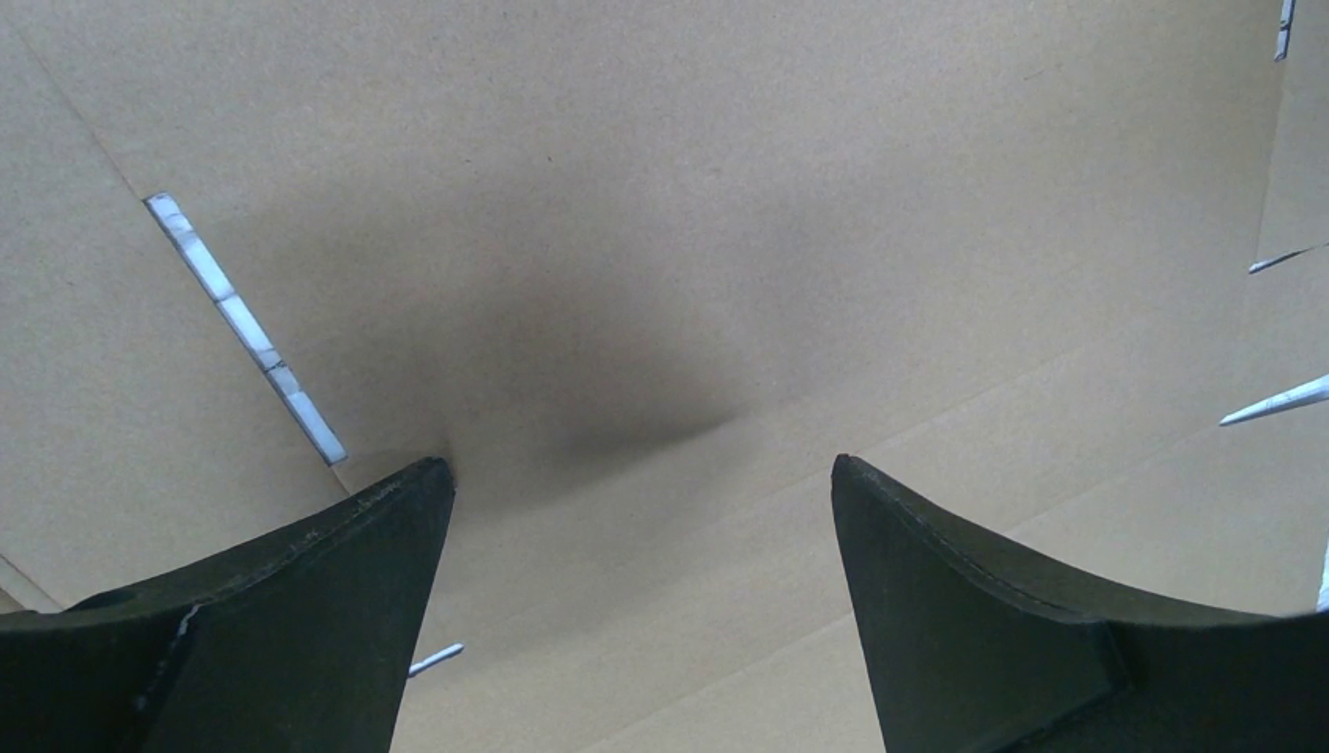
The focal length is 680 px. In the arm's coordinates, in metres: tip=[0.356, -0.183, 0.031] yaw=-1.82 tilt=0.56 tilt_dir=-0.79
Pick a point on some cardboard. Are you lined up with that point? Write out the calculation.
Cardboard: pixel (652, 251)
Spot straight below the gripper: (619, 438)
Error right in the picture ≈ 0.008 m
Error up in the picture ≈ 0.044 m
Picture right, in the arm's axes = (cos(yaw), sin(yaw)) = (cos(-1.82), sin(-1.82)) = (-0.247, -0.969)
Picture up, in the arm's axes = (-sin(yaw), cos(yaw)) = (0.969, -0.247)
Move = error right * picture right + error up * picture up = 0.008 * (-0.247, -0.969) + 0.044 * (0.969, -0.247) = (0.041, -0.019) m
New position = tip + move = (0.356, -0.183) + (0.041, -0.019) = (0.397, -0.202) m
Length of the move = sqrt(0.041^2 + (-0.019)^2) = 0.045 m
Lined up (within 0.02 m)? 0.045 >= 0.02, so no
